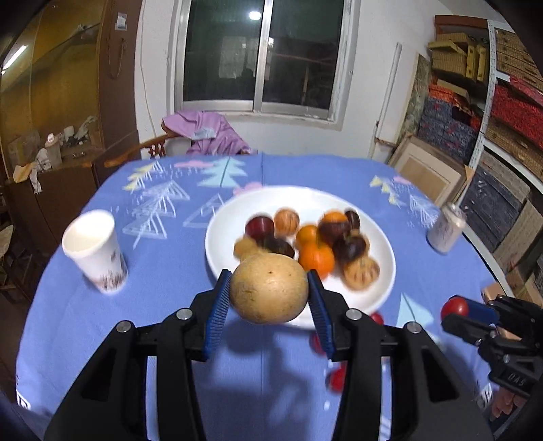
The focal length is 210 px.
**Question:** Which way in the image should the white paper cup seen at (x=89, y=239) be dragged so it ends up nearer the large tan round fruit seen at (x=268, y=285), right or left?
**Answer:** right

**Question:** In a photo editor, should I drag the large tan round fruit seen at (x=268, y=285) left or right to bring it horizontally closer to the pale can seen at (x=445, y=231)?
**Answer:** right

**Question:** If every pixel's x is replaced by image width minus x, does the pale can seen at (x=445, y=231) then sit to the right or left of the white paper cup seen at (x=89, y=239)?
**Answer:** left

